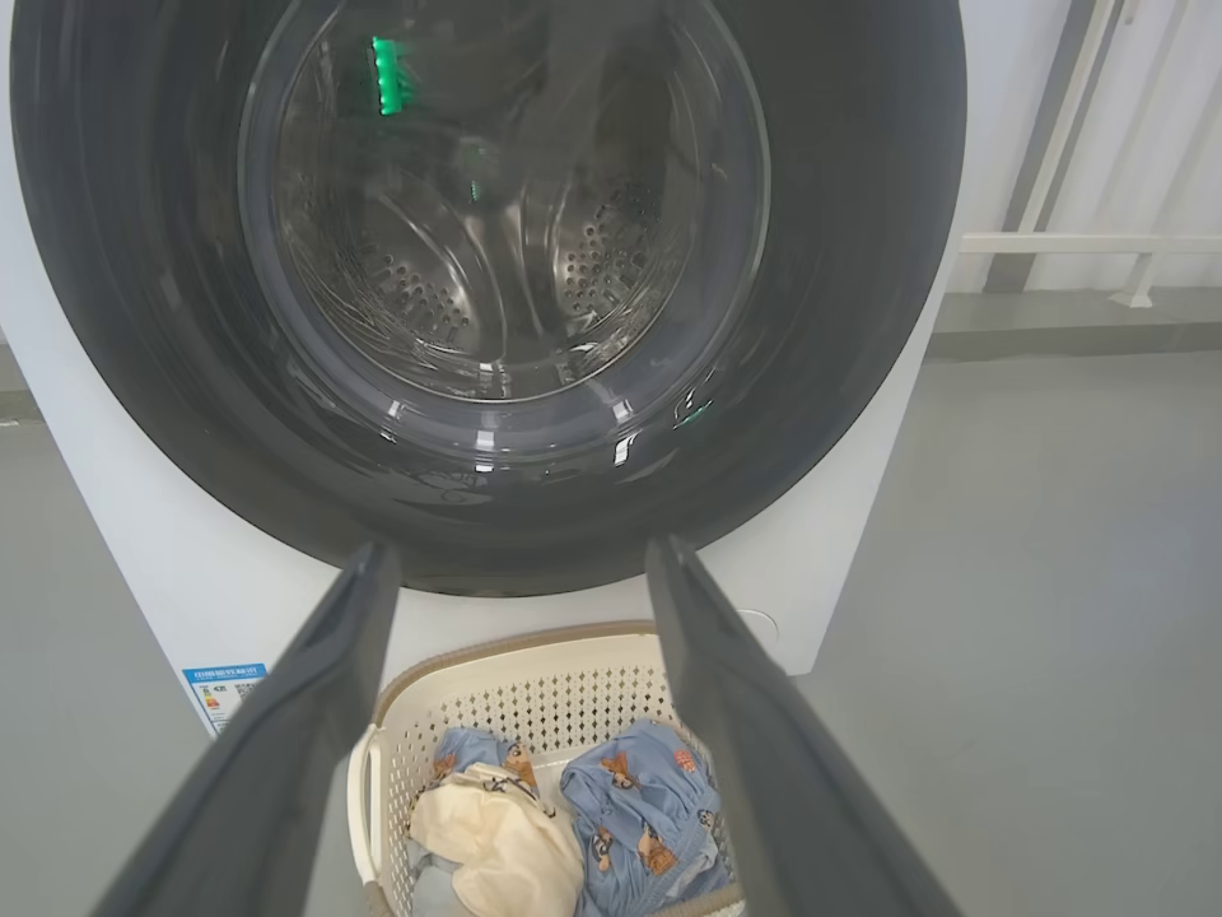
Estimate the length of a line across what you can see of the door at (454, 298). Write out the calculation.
Real span: about 45.8 cm
Opposite edges: (57, 298), (926, 298)
Apparent span = 926 - 57 = 869 px
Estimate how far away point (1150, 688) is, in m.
0.608
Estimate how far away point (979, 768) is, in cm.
54.3
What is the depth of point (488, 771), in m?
0.467
